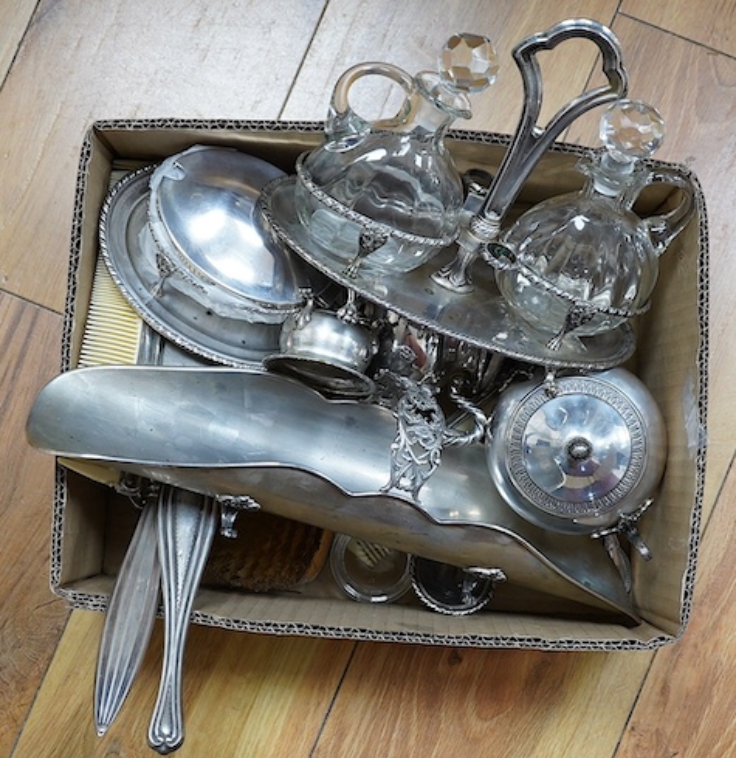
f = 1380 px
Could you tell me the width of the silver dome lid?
About 13.5 cm

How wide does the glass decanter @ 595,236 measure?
About 9.2 cm

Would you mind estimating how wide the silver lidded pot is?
About 12.1 cm

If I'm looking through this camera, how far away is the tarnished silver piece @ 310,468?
About 92.1 cm

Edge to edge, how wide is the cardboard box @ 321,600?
About 45.0 cm

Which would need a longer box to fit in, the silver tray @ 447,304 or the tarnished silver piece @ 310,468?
The tarnished silver piece

